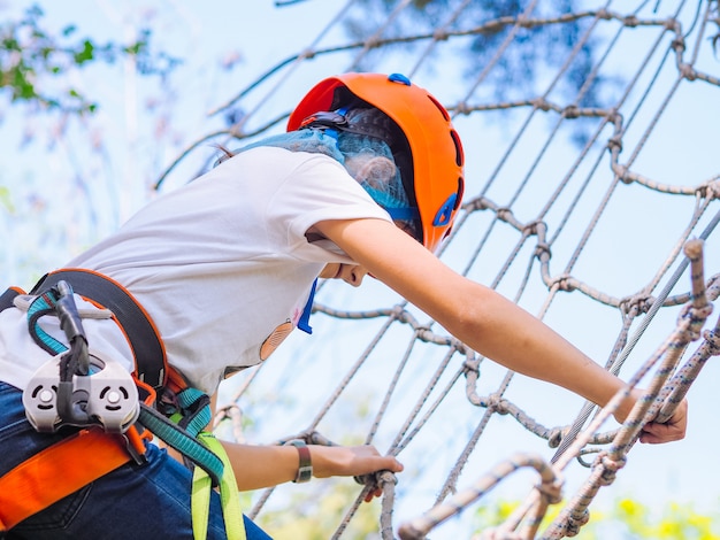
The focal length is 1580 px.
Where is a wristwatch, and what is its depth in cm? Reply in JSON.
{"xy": [304, 461], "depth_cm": 216.6}
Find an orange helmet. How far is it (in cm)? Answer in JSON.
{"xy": [416, 147], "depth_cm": 203.1}
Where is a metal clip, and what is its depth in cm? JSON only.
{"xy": [84, 396], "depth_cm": 154.9}
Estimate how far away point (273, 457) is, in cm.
213.5
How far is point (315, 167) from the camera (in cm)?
177.1
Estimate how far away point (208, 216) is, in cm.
177.4
